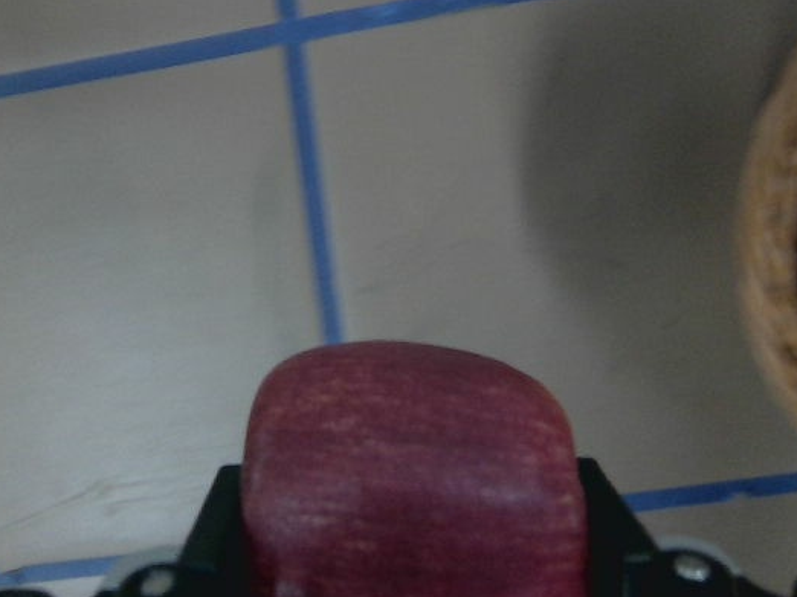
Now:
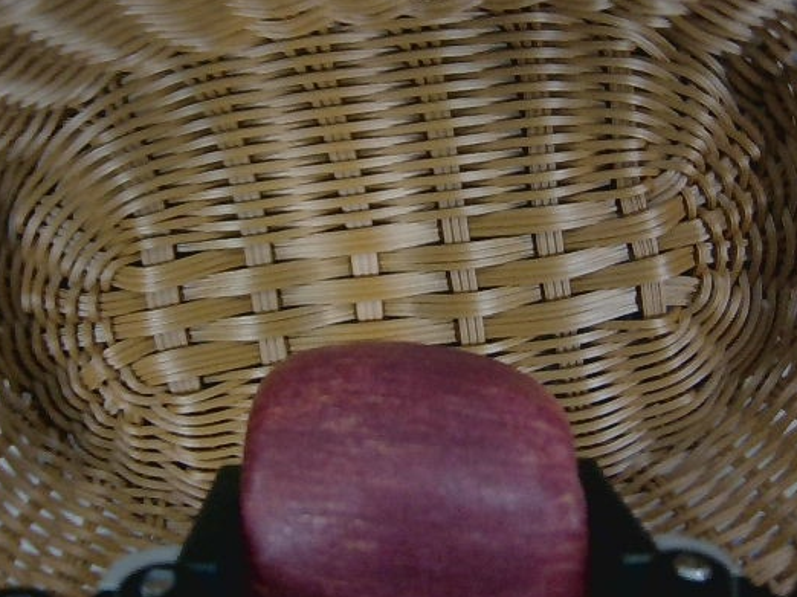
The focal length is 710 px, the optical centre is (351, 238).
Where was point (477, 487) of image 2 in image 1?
moved
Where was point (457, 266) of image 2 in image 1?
out of view
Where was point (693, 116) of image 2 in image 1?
out of view
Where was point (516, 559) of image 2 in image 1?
moved
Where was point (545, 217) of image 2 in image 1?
out of view
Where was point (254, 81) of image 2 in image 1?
out of view
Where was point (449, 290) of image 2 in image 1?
out of view
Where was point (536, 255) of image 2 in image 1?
out of view
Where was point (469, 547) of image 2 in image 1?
moved
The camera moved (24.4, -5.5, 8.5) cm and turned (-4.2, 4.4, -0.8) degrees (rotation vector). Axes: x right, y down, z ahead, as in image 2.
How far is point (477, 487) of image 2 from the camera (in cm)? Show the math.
Match in image 1: it moved, so can't triangulate
Estimated depth ≈ 12.1 cm
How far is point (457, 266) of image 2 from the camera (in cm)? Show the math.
Match in image 1: out of view, so can't triangulate
Estimated depth ≈ 23.8 cm
